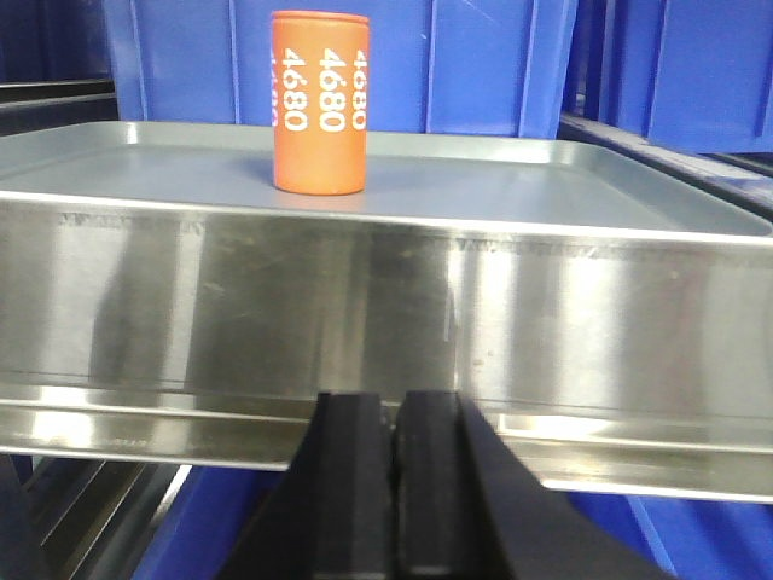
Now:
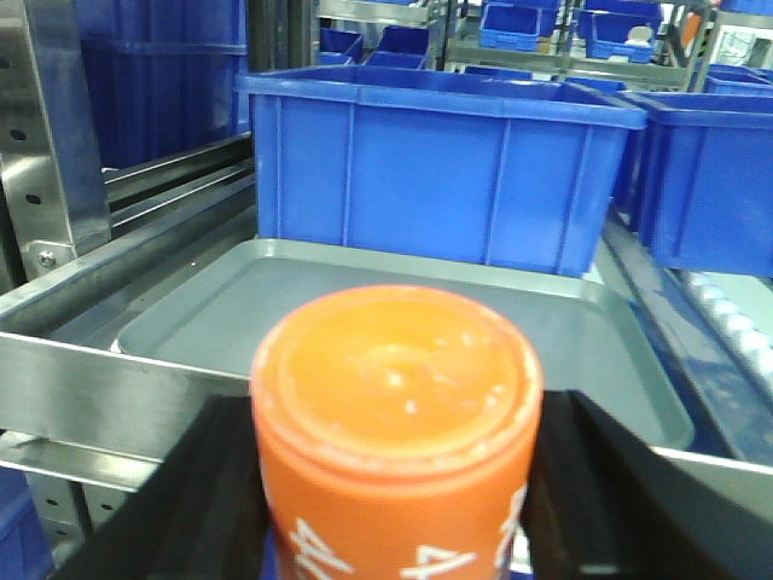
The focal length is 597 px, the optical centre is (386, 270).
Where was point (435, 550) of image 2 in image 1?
moved
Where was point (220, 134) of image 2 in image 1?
[95, 72]
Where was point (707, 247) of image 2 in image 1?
[678, 127]
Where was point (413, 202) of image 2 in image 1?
hidden
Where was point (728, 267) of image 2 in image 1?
[705, 149]
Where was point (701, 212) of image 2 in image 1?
[669, 83]
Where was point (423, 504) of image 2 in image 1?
moved
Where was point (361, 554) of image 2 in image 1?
moved
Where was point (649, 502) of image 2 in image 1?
on the gripper
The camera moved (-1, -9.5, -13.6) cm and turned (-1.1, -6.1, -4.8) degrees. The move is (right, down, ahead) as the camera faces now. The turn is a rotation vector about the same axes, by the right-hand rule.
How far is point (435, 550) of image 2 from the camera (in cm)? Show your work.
In image 1: it moved, so can't triangulate
Estimated depth ≈ 8.6 cm
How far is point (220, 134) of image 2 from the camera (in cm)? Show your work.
In image 1: (95, 72)
Lens distortion: small
Corrected for the turn = (95, 72) rotated by (1.1, 6.1, 4.8) degrees = (185, 48)
Disparity in y = 48 - 134 = -86 px
Pixels from centre = 48 - 270 = -222 px
Depth = (focal length * move down - pixels from centre * move ahead) / disparity = (597 * (-9.5) - (-222) * (-13.6)) / (-86) = (-5671.5 - 3019.2) / (-86) = -8690.7 / (-86) = 101.1 cm
